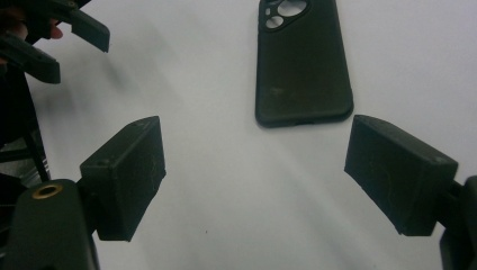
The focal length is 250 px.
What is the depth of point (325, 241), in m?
0.156
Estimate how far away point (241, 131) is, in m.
0.213
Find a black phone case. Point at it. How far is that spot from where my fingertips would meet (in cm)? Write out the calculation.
Where the fingertips would meet: at (257, 149), depth ~ 11.2 cm
Black phone case: at (304, 87), depth ~ 20.3 cm
Forward = object depth - fingertip depth = 20.3 - 11.2 = 9.1 cm
Right of the fingertips ~ 4.6 cm
Down from the fingertips ~ -4.6 cm
Straight-line distance = sqrt(forward**2 + right**2 + down**2) = sqrt(9.1**2 + 4.6**2 + (-4.6)**2) = 11.2 cm
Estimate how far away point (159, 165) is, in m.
0.094
